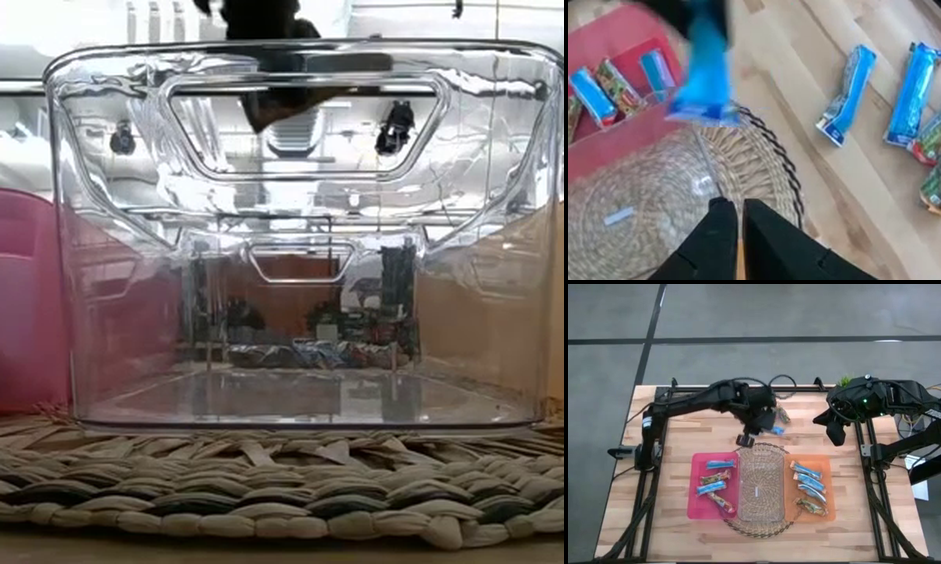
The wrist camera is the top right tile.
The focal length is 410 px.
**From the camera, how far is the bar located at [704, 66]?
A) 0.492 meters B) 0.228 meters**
B) 0.228 meters

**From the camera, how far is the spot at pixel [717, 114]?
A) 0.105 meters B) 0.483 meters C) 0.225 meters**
C) 0.225 meters

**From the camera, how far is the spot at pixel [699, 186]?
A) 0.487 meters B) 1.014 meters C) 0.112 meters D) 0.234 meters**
A) 0.487 meters

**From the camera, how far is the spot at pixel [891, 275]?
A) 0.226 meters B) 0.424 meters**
B) 0.424 meters

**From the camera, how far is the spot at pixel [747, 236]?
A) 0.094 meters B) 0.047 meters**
A) 0.094 meters

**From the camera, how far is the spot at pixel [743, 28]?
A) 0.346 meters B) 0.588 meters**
B) 0.588 meters

